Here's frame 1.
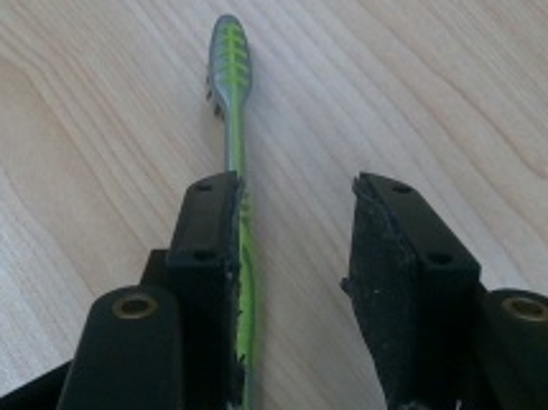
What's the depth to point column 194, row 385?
~79 mm
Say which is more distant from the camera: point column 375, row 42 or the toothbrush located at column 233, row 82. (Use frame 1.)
point column 375, row 42
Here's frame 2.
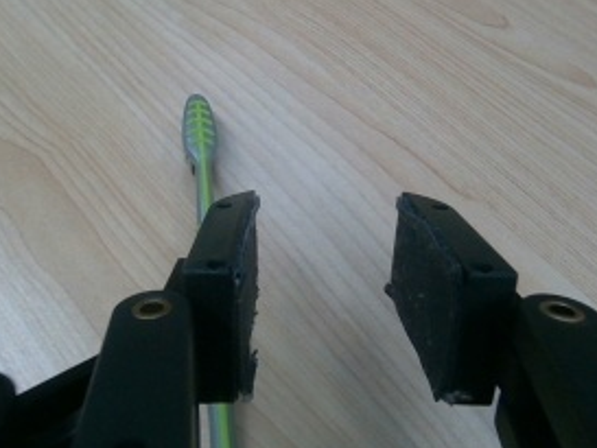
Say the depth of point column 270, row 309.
~166 mm
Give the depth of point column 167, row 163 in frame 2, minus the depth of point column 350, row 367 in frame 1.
25 mm
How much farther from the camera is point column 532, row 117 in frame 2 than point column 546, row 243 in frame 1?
31 mm
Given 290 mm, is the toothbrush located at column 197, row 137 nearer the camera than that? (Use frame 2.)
yes
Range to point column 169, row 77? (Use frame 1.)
~179 mm
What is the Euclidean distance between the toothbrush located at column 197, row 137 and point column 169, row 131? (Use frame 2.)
~28 mm
